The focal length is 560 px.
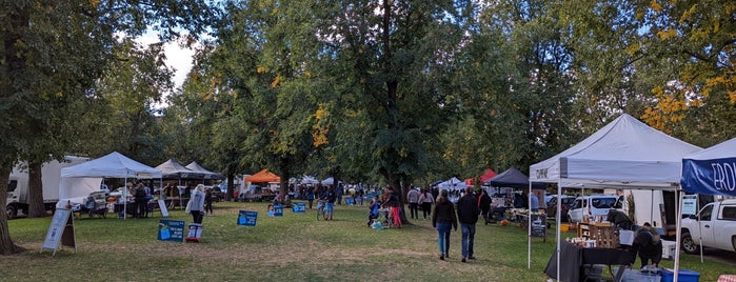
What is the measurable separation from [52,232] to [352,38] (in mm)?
12263

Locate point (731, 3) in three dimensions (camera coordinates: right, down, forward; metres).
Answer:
(6.90, -2.61, 10.63)

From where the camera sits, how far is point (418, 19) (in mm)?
22000

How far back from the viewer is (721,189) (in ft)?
17.7

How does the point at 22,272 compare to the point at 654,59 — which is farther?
the point at 654,59

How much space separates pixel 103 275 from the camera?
9555 millimetres

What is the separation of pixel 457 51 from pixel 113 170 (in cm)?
1471

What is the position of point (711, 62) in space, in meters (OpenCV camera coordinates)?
(7.98, -1.82, 13.02)

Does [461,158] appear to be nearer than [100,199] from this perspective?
No

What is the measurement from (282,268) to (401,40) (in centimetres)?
1360

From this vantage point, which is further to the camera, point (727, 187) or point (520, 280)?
point (520, 280)

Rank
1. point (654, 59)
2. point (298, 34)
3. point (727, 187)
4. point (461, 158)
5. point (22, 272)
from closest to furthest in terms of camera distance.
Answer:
point (727, 187), point (22, 272), point (654, 59), point (298, 34), point (461, 158)

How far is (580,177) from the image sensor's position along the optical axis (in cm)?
866

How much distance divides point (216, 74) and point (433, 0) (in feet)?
30.4

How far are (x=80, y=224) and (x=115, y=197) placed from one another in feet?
26.6

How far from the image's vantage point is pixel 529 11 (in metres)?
32.2

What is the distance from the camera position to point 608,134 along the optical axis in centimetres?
983

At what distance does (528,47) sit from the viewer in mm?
30219

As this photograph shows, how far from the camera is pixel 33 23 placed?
10695 mm

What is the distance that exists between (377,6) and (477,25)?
154 inches

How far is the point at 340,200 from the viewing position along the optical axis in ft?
152

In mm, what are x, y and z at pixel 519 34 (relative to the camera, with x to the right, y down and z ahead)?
(8048, -5673, 29703)

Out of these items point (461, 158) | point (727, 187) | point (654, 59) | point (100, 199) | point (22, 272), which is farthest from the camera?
point (461, 158)
